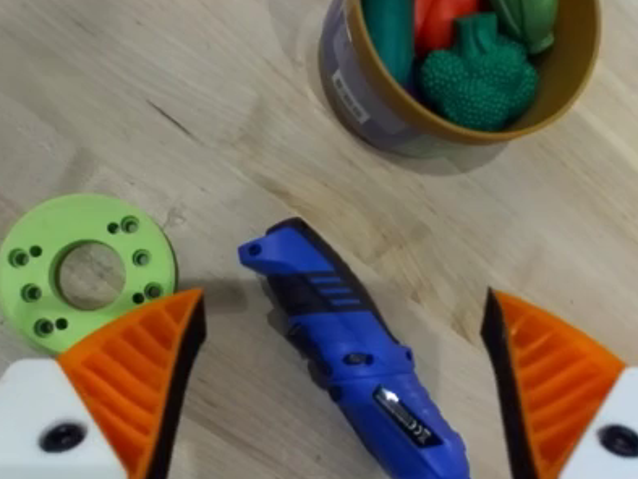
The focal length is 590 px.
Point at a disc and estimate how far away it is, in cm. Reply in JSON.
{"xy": [86, 271], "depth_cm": 32.3}
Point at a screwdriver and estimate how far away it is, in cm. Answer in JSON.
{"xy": [361, 373], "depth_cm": 31.2}
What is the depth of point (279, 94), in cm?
35.7
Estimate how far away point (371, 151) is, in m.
0.369
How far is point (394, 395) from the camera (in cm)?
31.6
